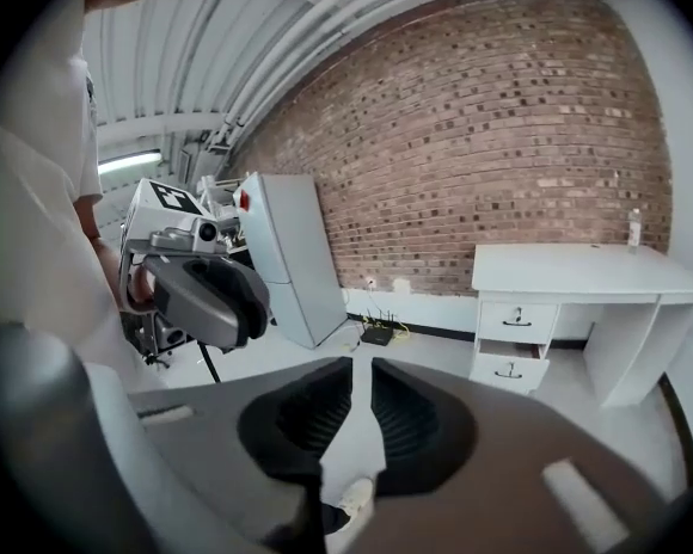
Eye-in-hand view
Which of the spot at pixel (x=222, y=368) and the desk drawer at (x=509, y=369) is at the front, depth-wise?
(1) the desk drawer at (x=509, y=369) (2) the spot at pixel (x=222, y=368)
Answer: 1
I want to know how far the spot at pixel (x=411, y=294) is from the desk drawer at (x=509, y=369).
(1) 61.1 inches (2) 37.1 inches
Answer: 2
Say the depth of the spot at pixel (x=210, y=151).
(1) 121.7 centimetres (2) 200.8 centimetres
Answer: 2
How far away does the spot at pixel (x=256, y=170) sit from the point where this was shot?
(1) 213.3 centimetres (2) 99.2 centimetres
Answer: 1
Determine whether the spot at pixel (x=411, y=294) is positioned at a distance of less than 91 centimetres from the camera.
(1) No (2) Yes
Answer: 1
